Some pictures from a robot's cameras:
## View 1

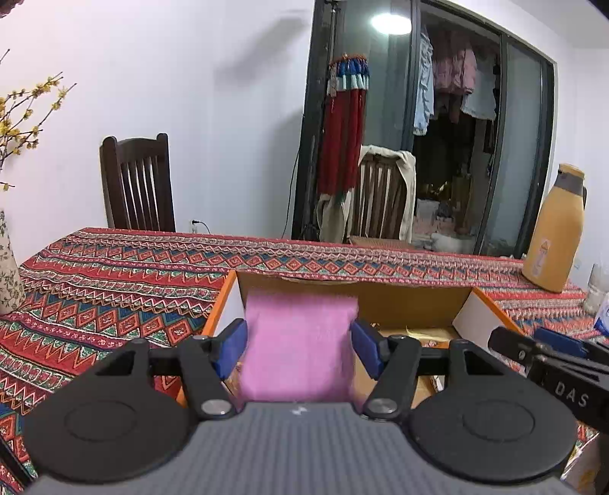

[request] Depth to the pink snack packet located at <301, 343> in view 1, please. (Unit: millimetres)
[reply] The depth is 133 mm.
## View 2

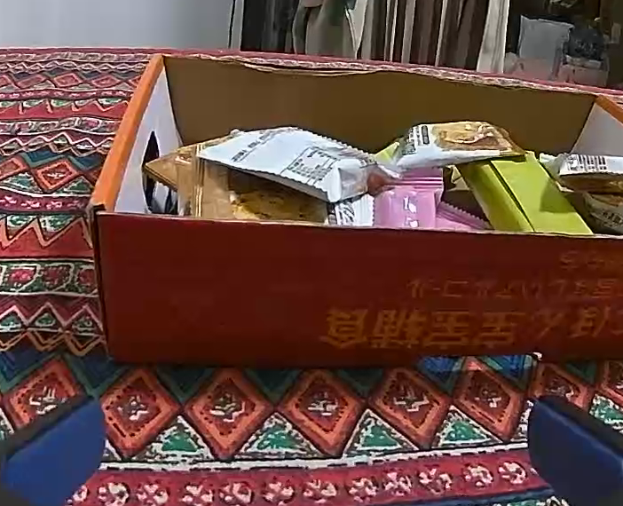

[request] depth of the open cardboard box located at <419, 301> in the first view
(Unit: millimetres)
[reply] Around 345 mm.
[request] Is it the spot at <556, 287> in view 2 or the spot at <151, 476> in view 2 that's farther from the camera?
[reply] Looks like the spot at <556, 287> in view 2.
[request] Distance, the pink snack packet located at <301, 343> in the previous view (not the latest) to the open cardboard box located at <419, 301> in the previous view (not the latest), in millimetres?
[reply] My estimate is 262 mm.
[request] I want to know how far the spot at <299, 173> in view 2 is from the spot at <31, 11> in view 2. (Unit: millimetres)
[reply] Roughly 1584 mm in a straight line.
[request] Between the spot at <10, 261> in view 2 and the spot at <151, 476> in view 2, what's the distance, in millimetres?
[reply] Somewhere around 158 mm.
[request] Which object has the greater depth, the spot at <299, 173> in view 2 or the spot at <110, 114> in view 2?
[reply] The spot at <110, 114> in view 2 is farther.
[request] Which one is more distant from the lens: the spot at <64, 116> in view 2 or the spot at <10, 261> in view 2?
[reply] The spot at <64, 116> in view 2.
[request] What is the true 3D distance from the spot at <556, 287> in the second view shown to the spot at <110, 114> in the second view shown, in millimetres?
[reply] My estimate is 378 mm.
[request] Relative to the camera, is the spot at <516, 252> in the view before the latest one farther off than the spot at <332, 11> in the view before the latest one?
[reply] Yes.
